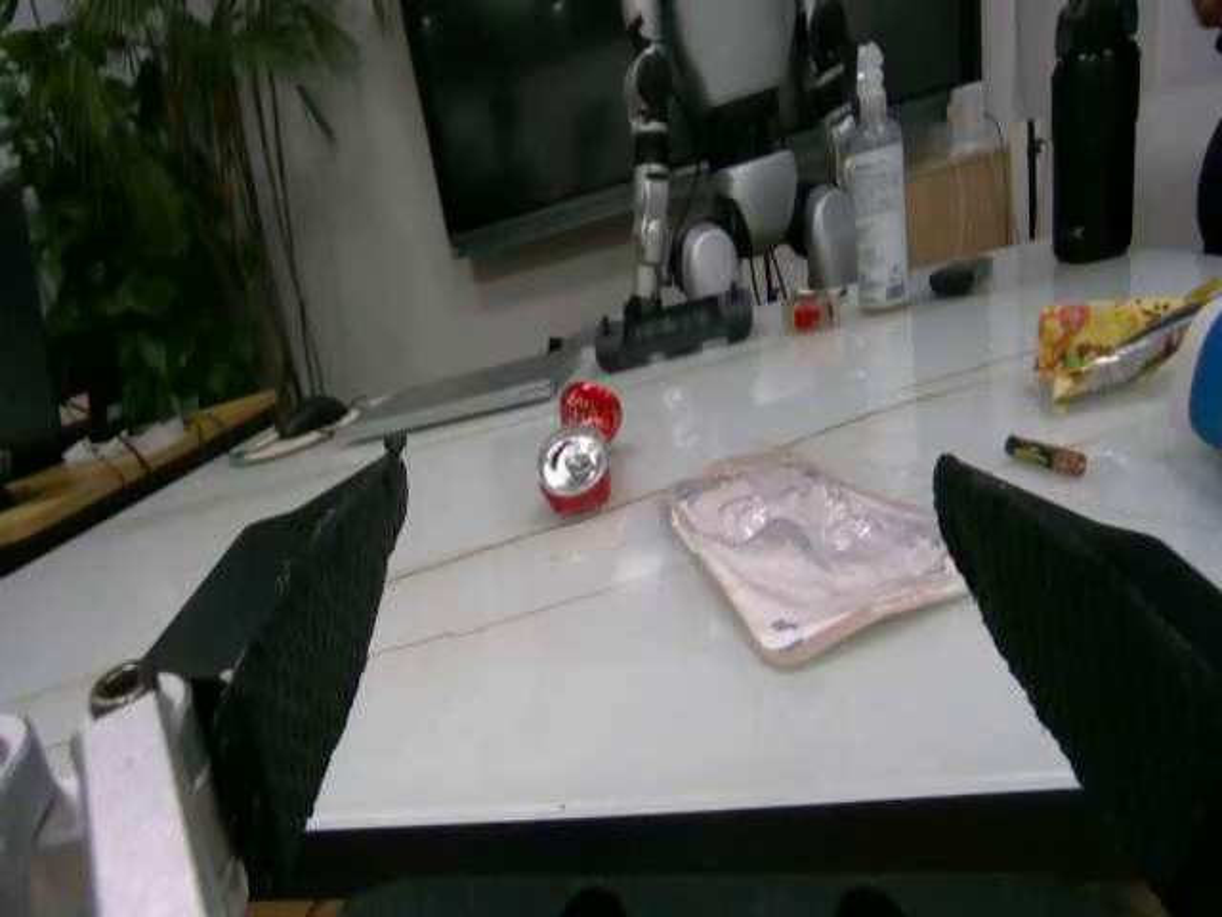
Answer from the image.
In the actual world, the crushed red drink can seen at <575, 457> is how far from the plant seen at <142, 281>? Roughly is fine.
2.5 metres.
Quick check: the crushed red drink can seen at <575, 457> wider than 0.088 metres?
No.
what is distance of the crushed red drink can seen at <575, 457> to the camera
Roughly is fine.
0.5 metres.
